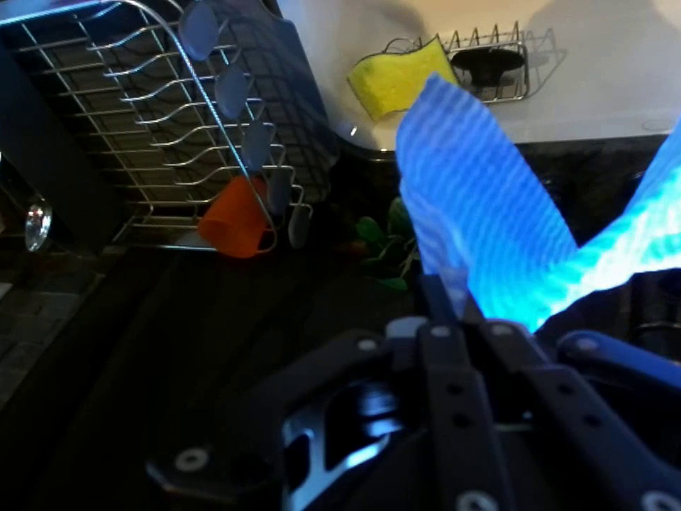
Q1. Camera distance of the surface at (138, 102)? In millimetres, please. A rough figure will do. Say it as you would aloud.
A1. six hundred forty-one millimetres

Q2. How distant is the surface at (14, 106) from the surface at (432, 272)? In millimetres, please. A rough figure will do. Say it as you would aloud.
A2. six hundred sixty millimetres

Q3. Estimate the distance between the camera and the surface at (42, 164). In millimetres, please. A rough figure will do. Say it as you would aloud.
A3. six hundred sixty-six millimetres

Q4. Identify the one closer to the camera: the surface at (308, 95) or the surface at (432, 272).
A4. the surface at (432, 272)

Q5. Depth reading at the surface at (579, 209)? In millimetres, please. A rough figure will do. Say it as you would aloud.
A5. five hundred ninety-five millimetres

